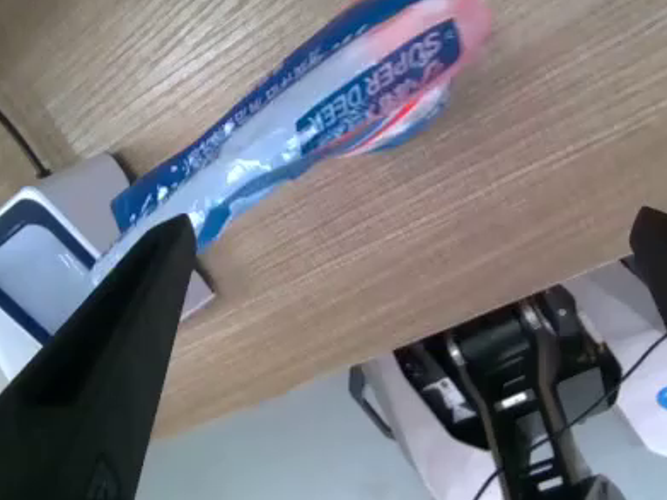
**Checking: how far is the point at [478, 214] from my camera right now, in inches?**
11.4 inches

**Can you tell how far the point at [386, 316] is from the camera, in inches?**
13.1 inches

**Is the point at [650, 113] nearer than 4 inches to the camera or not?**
no

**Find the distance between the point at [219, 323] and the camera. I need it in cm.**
37.6 centimetres

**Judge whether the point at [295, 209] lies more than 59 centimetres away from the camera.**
no

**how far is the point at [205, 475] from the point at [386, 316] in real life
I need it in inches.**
55.4 inches

